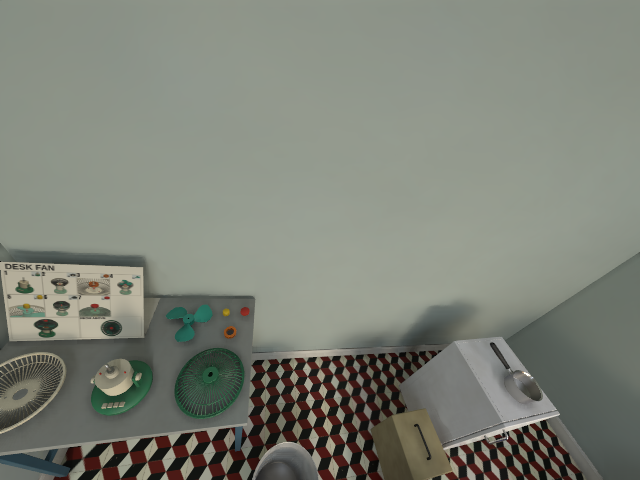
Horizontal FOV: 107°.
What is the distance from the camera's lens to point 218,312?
1.128 meters

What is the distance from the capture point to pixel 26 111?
1.973ft

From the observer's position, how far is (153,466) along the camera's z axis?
1242mm

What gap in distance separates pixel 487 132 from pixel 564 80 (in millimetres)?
236

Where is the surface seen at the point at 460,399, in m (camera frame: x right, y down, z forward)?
(0.765, 0.868, 1.297)

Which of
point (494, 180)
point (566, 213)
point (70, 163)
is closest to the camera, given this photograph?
point (70, 163)

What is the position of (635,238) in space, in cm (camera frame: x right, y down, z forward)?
(186.2, -0.9, 140.7)

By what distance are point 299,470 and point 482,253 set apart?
1521 mm

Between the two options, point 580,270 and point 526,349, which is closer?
point 580,270

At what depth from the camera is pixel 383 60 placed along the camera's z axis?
0.638m

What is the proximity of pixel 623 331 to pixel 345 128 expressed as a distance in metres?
2.279

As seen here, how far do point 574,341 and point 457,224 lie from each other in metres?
1.668

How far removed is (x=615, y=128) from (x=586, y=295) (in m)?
1.465

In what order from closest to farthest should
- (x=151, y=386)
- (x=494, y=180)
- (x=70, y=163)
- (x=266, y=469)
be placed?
(x=70, y=163), (x=151, y=386), (x=494, y=180), (x=266, y=469)

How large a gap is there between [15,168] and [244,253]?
2.298 ft

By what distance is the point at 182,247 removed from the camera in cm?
96.4

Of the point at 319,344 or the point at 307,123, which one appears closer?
the point at 307,123

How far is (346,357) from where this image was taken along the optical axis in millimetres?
1911

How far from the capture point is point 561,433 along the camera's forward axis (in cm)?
181.1

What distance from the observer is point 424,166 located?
874 mm

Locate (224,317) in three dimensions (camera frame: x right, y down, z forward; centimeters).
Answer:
(-44.7, 36.3, 111.7)

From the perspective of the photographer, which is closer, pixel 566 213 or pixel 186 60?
pixel 186 60

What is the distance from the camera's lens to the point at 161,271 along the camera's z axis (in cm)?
103.5
